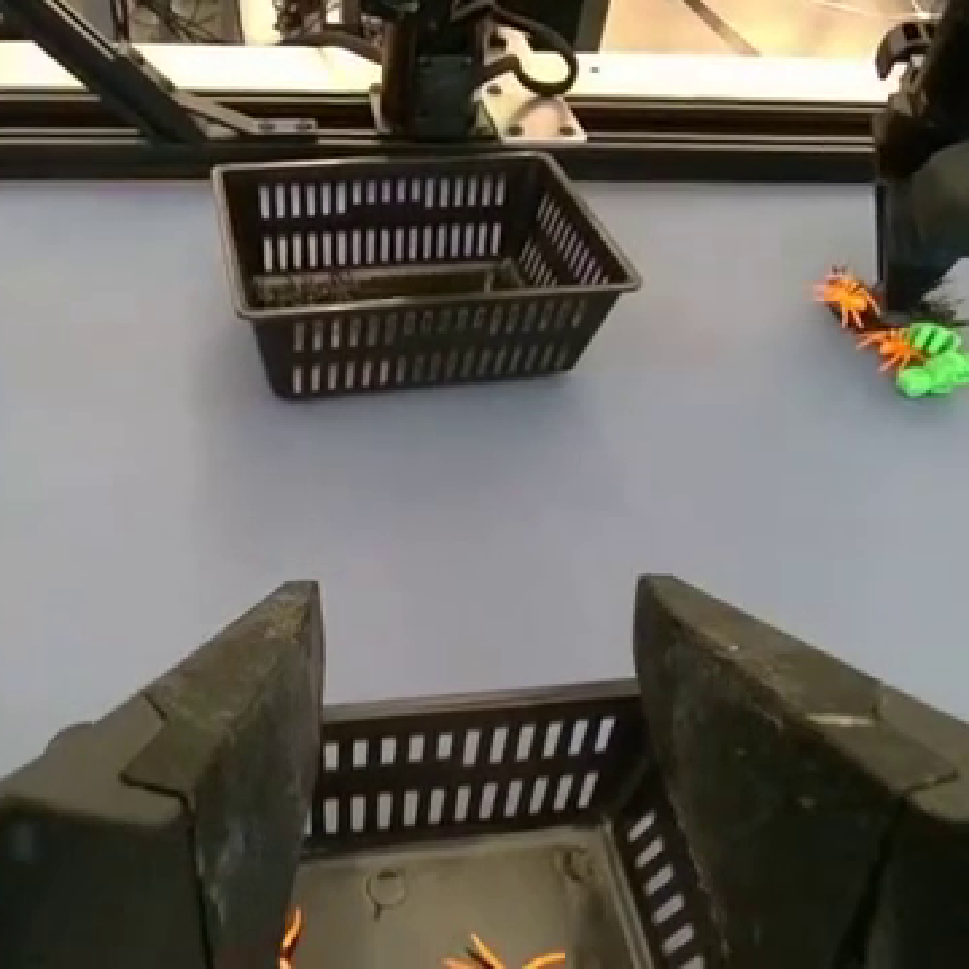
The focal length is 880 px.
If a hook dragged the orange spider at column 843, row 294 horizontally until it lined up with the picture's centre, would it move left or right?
left
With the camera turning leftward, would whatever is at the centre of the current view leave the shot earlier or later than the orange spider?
later
